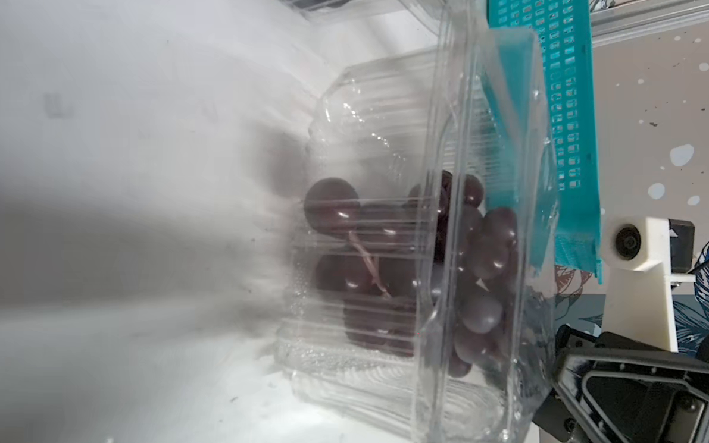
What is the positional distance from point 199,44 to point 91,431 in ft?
0.306

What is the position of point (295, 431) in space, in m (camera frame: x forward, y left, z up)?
(0.145, 0.020, -0.070)

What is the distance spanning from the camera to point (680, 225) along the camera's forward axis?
21.4cm

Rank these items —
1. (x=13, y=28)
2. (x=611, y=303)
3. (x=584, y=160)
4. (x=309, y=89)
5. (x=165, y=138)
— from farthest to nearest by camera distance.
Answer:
(x=584, y=160)
(x=611, y=303)
(x=309, y=89)
(x=165, y=138)
(x=13, y=28)

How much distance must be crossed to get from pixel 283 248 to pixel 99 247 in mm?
56

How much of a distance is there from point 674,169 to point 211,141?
0.685 metres

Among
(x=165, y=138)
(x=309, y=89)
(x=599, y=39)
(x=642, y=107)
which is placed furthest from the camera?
(x=599, y=39)

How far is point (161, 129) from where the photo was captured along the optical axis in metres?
0.111

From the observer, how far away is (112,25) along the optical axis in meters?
0.104

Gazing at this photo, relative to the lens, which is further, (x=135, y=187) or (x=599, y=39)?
(x=599, y=39)

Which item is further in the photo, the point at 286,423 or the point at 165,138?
the point at 286,423

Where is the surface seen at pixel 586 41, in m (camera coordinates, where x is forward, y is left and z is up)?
(0.342, -0.213, 0.155)

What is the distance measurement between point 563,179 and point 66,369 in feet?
1.156

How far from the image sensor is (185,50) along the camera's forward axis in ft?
0.389

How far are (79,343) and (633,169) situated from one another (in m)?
0.711

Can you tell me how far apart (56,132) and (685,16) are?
0.803 meters

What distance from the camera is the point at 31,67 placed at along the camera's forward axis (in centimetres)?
9.1

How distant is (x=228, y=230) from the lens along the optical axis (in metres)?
0.127

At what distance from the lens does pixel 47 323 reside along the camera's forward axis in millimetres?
90

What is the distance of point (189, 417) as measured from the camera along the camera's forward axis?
0.112 meters

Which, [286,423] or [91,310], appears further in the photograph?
[286,423]

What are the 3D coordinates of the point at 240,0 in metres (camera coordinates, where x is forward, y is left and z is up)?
(0.136, 0.034, 0.064)

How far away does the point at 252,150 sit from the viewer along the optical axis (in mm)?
136
